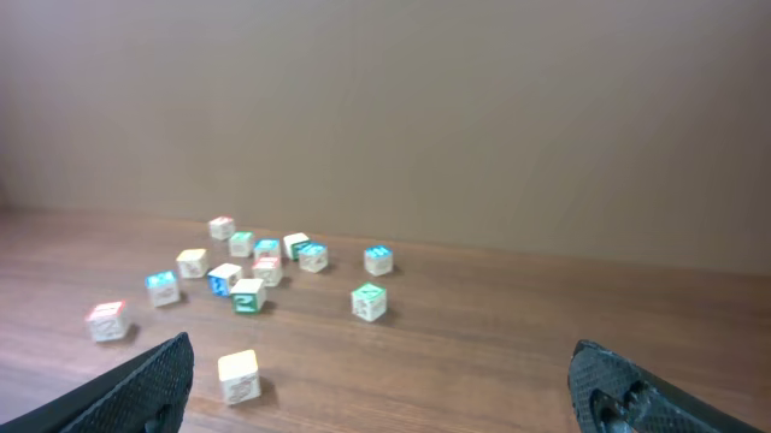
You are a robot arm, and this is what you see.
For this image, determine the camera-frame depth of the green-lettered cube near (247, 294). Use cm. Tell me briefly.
Estimated at 45.6 cm.
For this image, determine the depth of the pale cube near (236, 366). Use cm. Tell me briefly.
Estimated at 33.7 cm.
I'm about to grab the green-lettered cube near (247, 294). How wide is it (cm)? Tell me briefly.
Just about 4.0 cm.
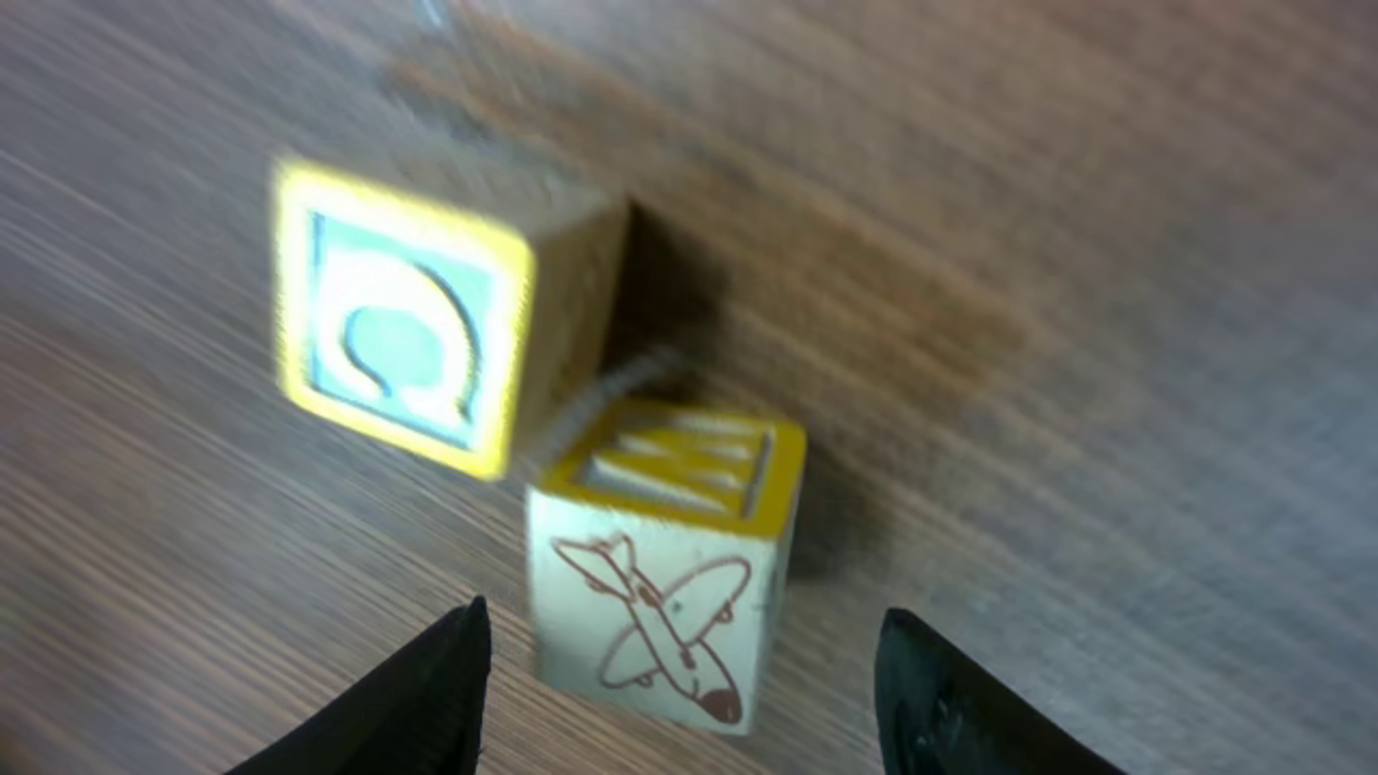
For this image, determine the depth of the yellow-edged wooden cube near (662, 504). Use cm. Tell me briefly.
Estimated at 7.9 cm.
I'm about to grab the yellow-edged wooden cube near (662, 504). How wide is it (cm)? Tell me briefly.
Just about 2.9 cm.
